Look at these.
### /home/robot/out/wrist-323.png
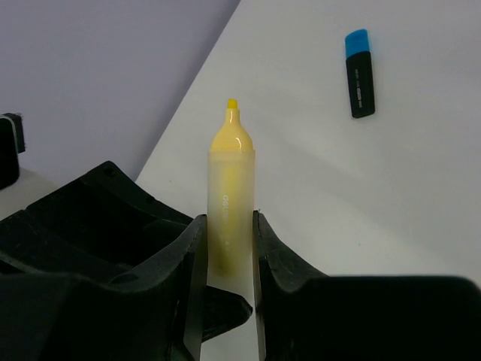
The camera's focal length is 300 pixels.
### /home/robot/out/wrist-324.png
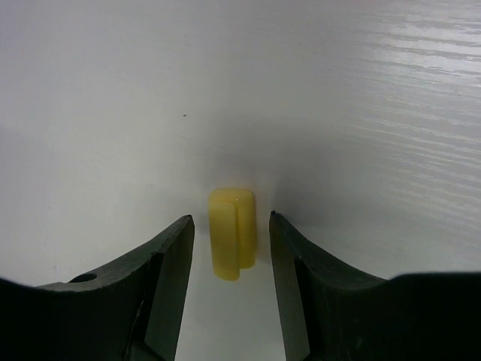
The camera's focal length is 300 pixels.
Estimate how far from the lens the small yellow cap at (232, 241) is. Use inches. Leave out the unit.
5.4
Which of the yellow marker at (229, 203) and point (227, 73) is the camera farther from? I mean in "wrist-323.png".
point (227, 73)
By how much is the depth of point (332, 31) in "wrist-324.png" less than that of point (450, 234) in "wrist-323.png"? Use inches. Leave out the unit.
4.5
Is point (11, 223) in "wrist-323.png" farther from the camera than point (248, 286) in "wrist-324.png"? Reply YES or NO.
NO
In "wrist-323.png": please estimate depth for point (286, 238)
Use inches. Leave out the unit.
13.0
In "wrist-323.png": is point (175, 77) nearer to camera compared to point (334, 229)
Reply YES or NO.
NO
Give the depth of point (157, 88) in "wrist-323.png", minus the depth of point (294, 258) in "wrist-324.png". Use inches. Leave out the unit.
17.9
